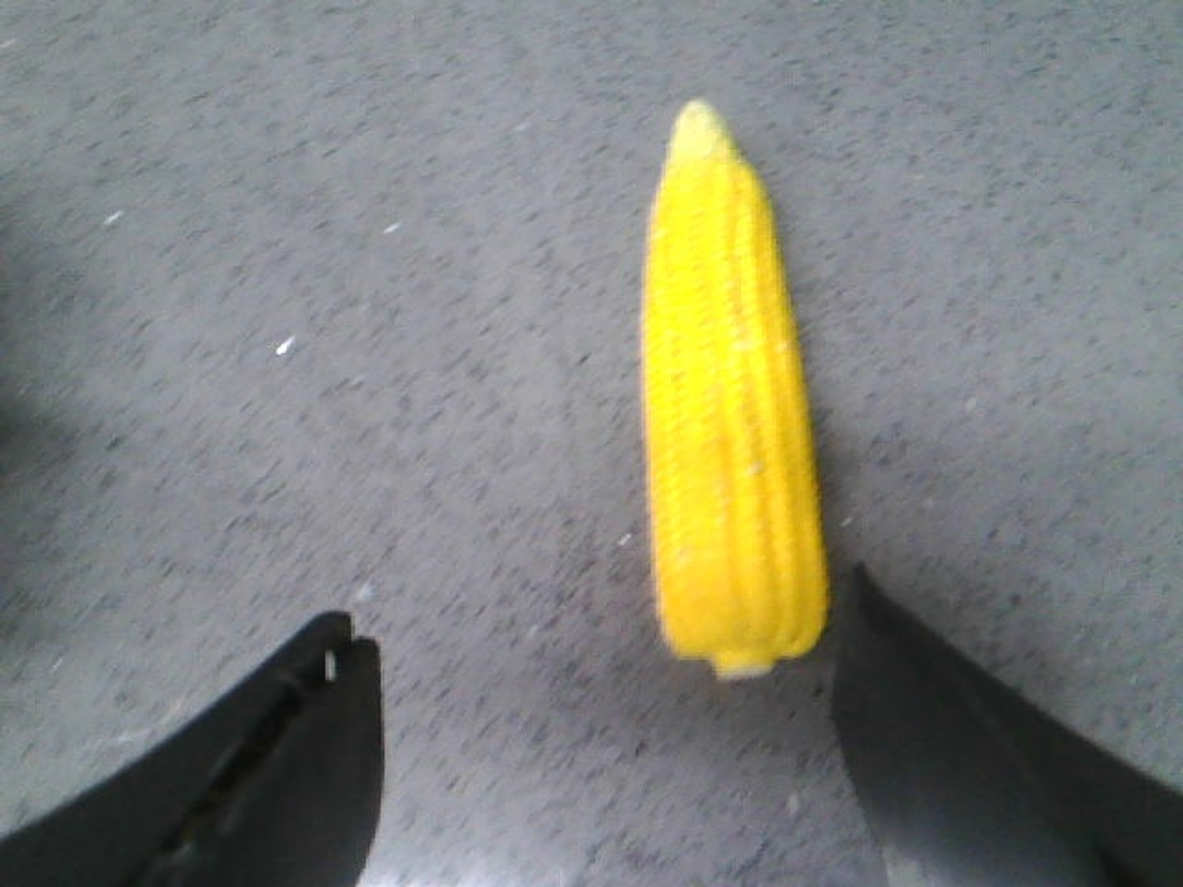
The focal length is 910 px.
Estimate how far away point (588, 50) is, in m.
0.359
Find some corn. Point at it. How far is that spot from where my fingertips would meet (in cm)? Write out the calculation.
Where the fingertips would meet: at (609, 671), depth ≈ 11.7 cm
Corn: at (732, 475), depth ≈ 25.1 cm
Forward = object depth − fingertip depth = 25.1 − 11.7 = 13.4 cm
Right of the fingertips ≈ 3.8 cm
Down from the fingertips ≈ -1.7 cm
Distance = √(forward² + right² + down²) = √(13.4² + 3.8² + (-1.7)²) = 14.0 cm
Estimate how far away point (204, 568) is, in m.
0.291
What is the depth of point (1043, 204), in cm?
33.3
